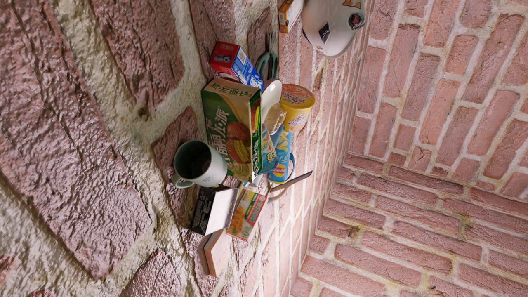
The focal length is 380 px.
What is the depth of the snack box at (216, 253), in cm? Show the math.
Edges: (211, 233), (220, 272)
True size across the view ≈ 11.4 cm
Size in pixels = √((220 − 211)² + (272 − 233)²) = 40 px
Depth = focal length × true size / size in pixels = 380 × 11.4 / 40 = 108.3 cm
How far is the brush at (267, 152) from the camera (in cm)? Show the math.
Edges: (278, 103), (252, 186)
True size across the view ≈ 24.6 cm
Size in pixels = √((278 − 252)² + (186 − 103)²) = 87 px
Depth = focal length × true size / size in pixels = 380 × 24.6 / 87 = 107.4 cm
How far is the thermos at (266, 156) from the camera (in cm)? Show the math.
Edges: (265, 124), (252, 186)
True size across the view ≈ 19.2 cm
Size in pixels = √((265 − 252)² + (186 − 124)²) = 63 px
Depth = focal length × true size / size in pixels = 380 × 19.2 / 63 = 115.8 cm
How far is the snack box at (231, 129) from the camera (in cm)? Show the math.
Edges: (231, 80), (233, 177)
True size across the view ≈ 21.9 cm
Size in pixels = √((233 − 231)² + (177 − 80)²) = 97 px
Depth = focal length × true size / size in pixels = 380 × 21.9 / 97 = 85.8 cm
